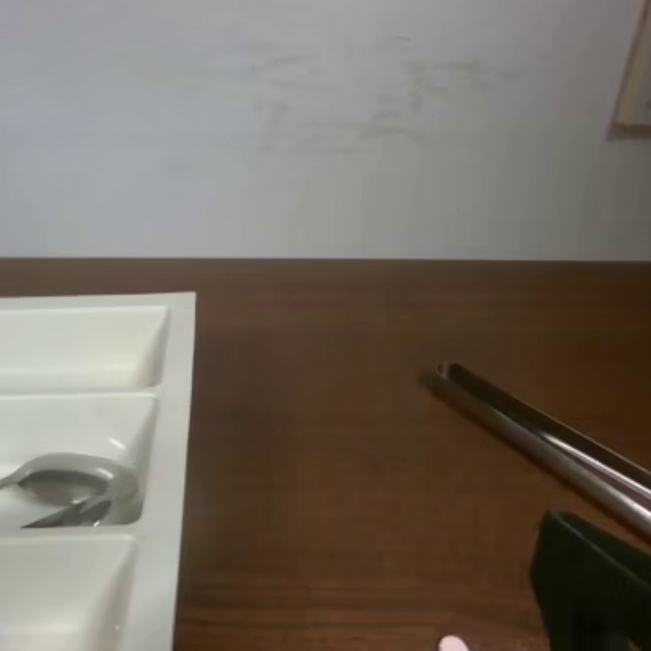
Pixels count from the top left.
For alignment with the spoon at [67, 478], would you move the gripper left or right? left
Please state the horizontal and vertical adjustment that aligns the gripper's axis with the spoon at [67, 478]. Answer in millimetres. left by 102 / down by 145
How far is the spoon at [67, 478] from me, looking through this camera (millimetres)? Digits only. 330
